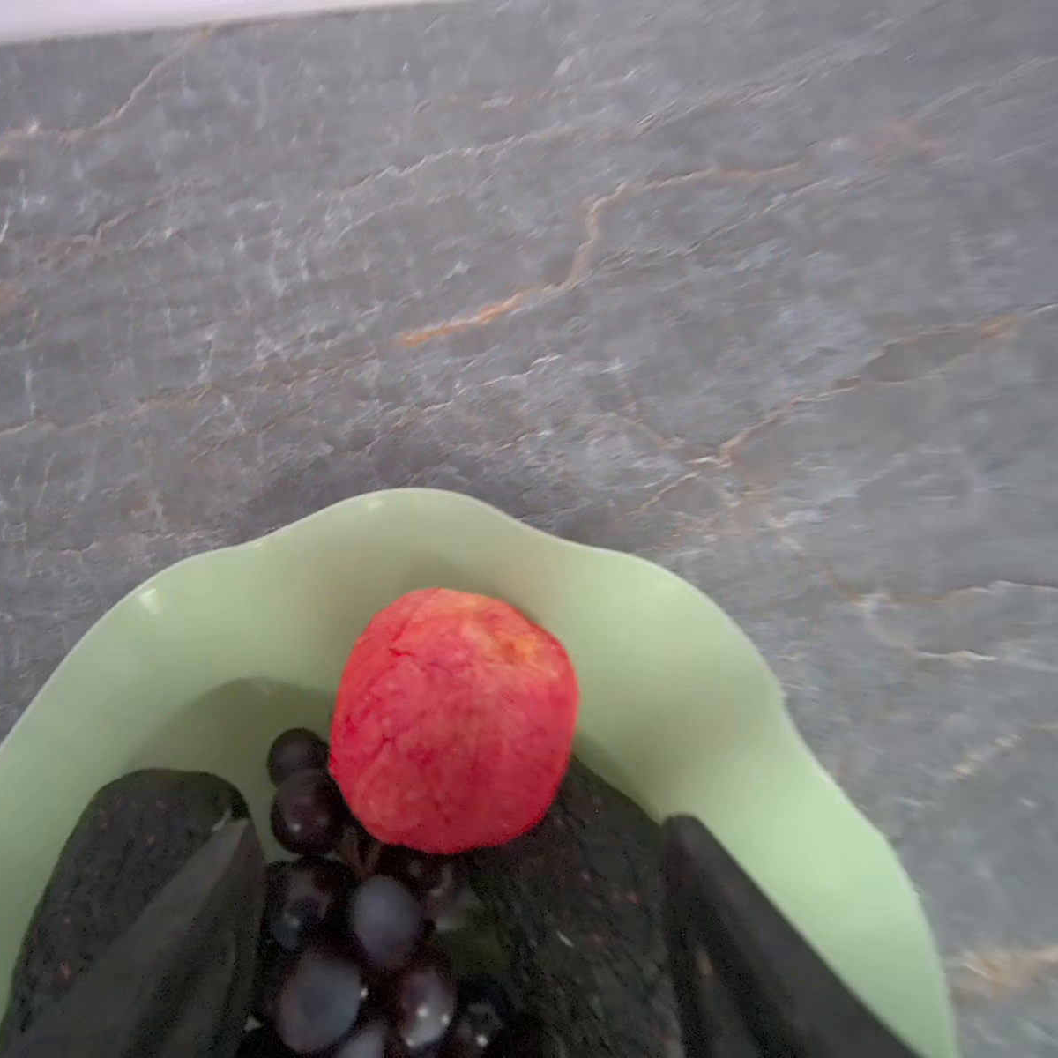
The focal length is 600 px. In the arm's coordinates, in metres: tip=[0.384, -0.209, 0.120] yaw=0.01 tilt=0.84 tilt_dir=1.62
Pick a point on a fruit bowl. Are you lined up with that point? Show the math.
Fruit bowl: pixel (212, 659)
Spot straight below the gripper: (446, 842)
Gap right in the image ≈ -0.066 m
Gap up in the image ≈ 0.041 m
Image right, in the arm's axes = (cos(yaw), sin(yaw)) = (cos(0.01), sin(0.01)) = (1.000, 0.010)
Image up, in the arm's axes = (-sin(yaw), cos(yaw)) = (-0.010, 1.000)
Move = gap right × image right + gap up × image up = -0.066 × (1.000, 0.010) + 0.041 × (-0.010, 1.000) = (-0.066, 0.040) m
Target = tip + move = (0.384, -0.209) + (-0.066, 0.040) = (0.318, -0.169) m
Length of the move = √((-0.066)² + 0.040²) = 0.077 m
Lined up (within 0.02 m)? 0.077 ≥ 0.02, so no
